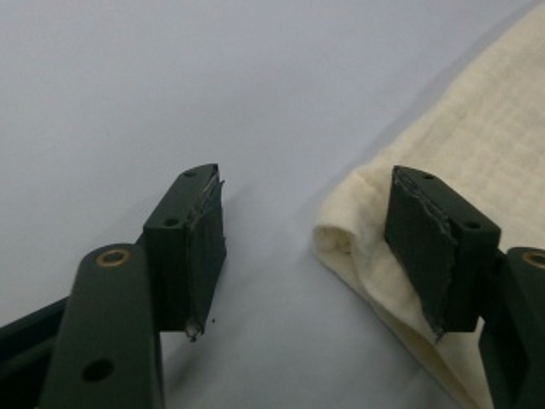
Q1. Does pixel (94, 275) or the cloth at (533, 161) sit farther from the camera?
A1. The cloth at (533, 161).

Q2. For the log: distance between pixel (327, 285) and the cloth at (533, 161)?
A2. 0.066 meters.

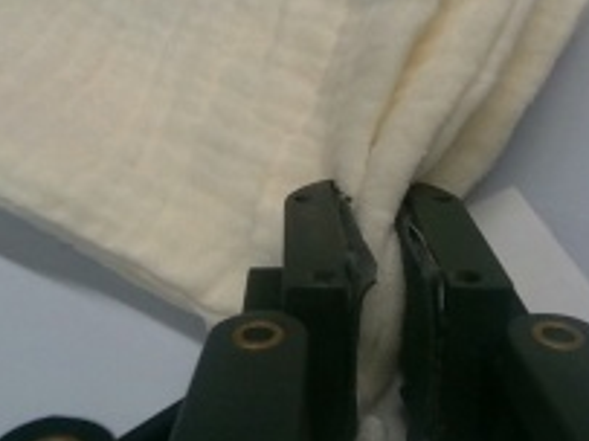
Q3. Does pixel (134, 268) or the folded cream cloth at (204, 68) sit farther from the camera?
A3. The folded cream cloth at (204, 68).

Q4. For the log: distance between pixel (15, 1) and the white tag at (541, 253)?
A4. 0.160 meters.

